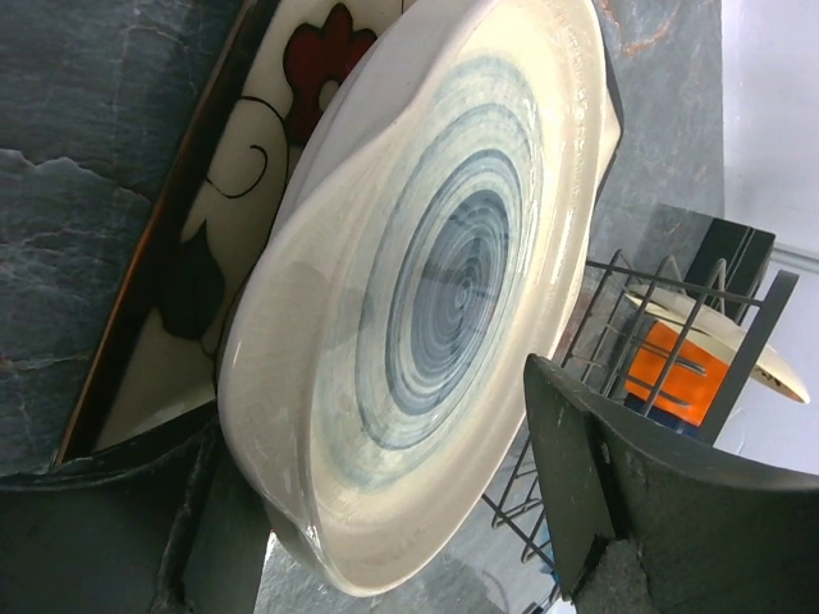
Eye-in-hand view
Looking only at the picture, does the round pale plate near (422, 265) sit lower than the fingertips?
Nope.
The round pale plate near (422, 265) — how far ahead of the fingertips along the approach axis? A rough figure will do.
3 cm.
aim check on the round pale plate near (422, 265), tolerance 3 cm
Yep.
